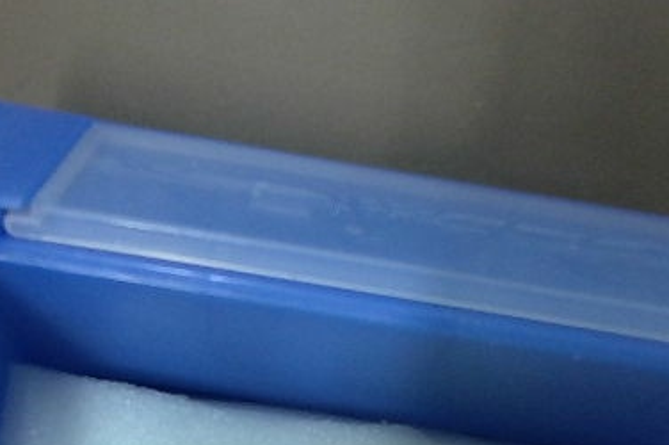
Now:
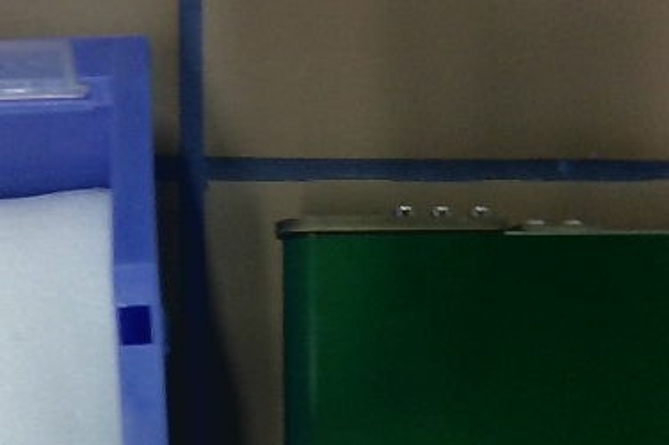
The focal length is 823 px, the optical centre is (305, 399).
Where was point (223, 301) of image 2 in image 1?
out of view
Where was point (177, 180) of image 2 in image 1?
out of view
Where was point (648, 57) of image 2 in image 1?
out of view
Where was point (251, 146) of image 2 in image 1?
out of view
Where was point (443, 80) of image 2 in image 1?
out of view
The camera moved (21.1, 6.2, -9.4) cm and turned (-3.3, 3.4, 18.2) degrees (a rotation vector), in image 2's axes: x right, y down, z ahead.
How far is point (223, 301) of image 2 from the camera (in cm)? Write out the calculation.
In image 1: out of view, so can't triangulate
Depth ≈ 32.4 cm
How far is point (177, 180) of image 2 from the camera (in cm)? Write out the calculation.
In image 1: out of view, so can't triangulate
Depth ≈ 31.9 cm
